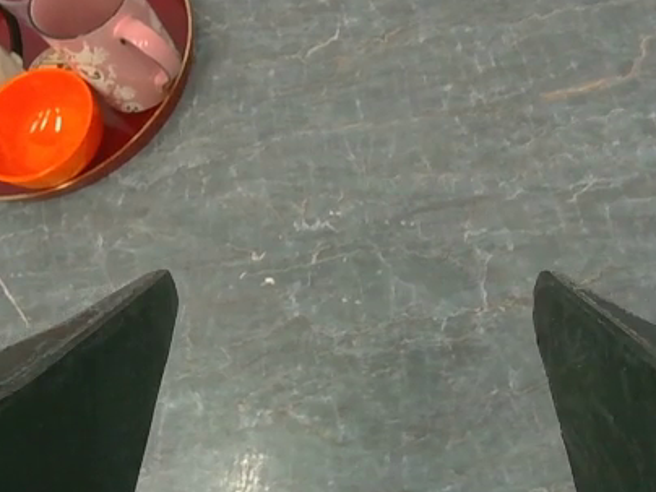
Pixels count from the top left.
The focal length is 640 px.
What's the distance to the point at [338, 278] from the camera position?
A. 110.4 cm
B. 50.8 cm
B

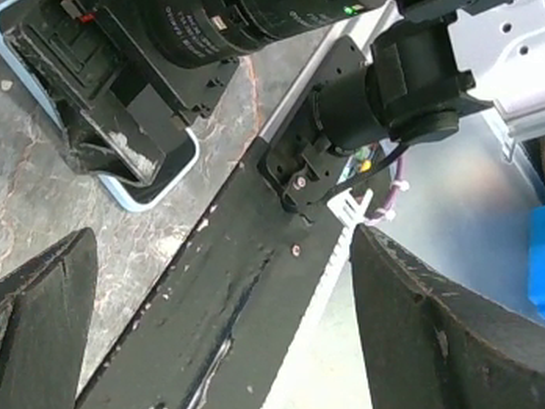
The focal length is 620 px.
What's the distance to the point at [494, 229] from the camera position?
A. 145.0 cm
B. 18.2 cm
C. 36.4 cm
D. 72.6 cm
D

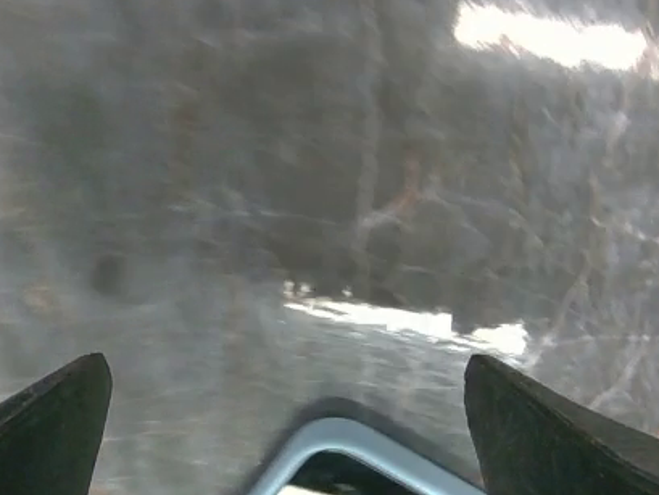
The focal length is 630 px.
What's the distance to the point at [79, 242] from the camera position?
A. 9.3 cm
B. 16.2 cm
B

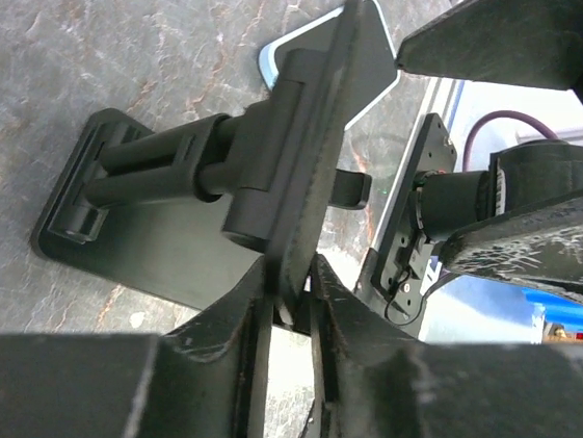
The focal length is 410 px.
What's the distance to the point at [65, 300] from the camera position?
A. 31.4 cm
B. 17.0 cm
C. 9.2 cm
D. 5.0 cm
B

